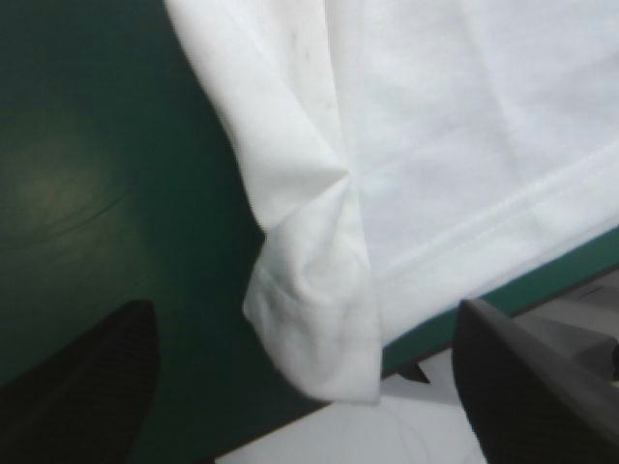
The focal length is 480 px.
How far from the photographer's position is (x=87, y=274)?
14.1cm

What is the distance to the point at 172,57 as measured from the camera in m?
0.128

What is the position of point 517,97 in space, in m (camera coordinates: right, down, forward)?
(0.062, -0.032, 0.140)

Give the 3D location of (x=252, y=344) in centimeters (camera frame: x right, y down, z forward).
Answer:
(-1.7, 4.4, 15.3)

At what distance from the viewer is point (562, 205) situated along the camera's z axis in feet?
0.488

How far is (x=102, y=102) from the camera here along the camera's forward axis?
130 mm

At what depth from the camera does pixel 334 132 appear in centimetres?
13.1

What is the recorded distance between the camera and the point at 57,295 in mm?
142

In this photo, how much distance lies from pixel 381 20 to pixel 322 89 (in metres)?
0.025

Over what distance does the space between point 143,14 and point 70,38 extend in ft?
0.065

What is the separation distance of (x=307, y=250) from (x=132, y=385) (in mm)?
48

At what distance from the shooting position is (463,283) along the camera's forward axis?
5.90 inches

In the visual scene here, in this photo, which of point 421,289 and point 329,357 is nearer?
point 329,357

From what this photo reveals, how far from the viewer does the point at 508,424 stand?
0.306 ft

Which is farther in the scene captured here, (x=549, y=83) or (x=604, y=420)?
(x=549, y=83)

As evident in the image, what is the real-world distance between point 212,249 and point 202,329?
0.027 metres

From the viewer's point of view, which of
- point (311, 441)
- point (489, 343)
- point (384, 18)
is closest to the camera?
point (489, 343)

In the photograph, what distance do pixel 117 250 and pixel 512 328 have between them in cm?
10.6

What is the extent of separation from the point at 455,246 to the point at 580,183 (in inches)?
1.68

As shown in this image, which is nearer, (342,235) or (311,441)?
(342,235)

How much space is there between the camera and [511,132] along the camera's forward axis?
0.143 metres

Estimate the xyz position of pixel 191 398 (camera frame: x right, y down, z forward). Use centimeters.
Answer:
(-3.7, 6.2, 15.6)

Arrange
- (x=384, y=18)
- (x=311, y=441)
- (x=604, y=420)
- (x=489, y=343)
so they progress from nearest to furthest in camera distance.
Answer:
1. (x=604, y=420)
2. (x=489, y=343)
3. (x=384, y=18)
4. (x=311, y=441)
